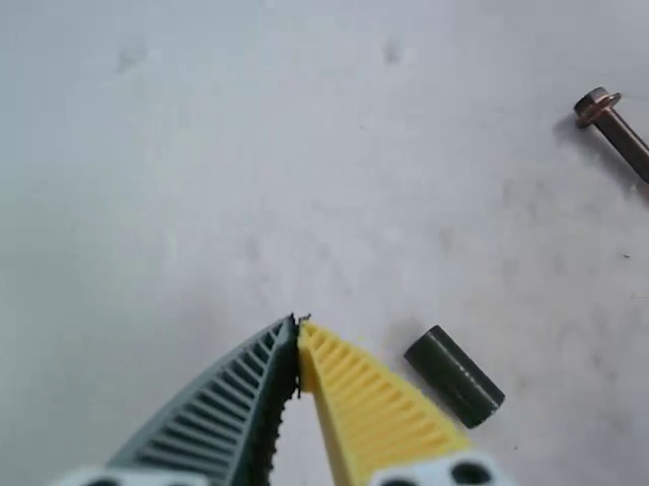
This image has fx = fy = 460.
Input: On a mirror-reversed display of this view, which side of the loose bolt at pixel (614, 124) would the loose black sleeve at pixel (455, 376) show up on, right or left?
Output: right
Input: If a sheet were pulled sideways across the picture so it covered the loose bolt at pixel (614, 124) before the loose black sleeve at pixel (455, 376), which side would it come from, right or left?
Output: right
